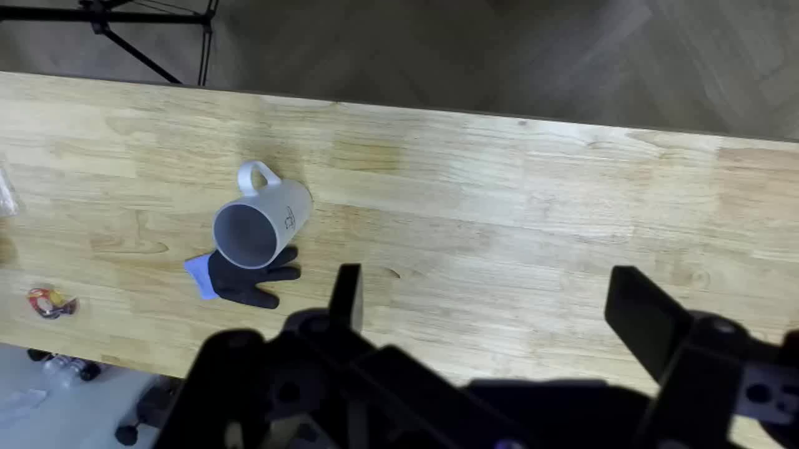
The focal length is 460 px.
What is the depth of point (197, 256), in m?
0.716
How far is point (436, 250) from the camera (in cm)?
63.1
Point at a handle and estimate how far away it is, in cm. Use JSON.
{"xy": [248, 189], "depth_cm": 53.3}
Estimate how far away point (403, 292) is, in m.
0.668
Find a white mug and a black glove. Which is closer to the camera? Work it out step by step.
White mug: pixel (253, 237), depth ≈ 60.2 cm
Black glove: pixel (234, 279), depth ≈ 70.1 cm
Depths: 60.2 < 70.1
Closer: white mug
